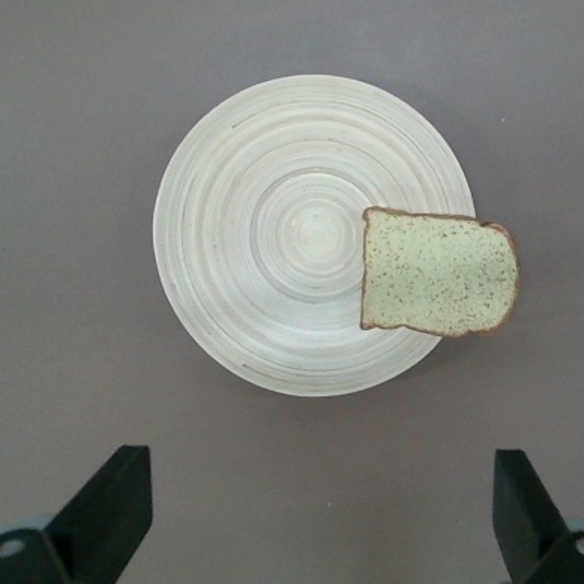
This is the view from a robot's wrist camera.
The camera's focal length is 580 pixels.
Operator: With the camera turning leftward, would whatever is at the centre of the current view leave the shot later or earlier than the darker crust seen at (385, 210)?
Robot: later
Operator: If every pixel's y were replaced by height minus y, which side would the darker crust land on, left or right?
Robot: right
